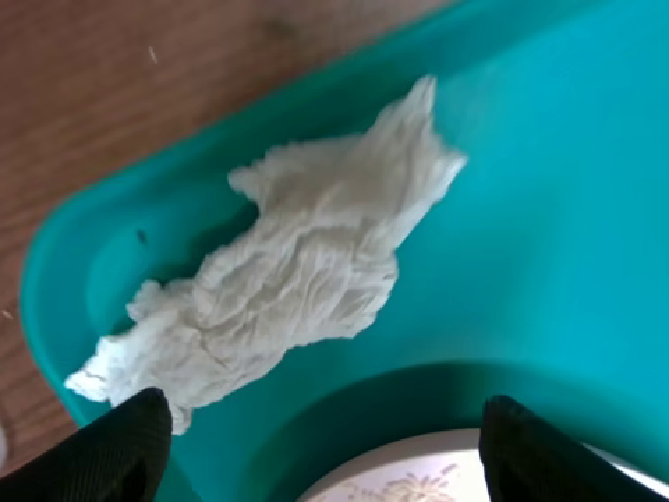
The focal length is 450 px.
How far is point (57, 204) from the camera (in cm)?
15.2
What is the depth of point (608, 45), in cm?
12.3
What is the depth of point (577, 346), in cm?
14.9
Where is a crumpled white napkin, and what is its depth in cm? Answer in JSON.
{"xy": [297, 258], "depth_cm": 13.6}
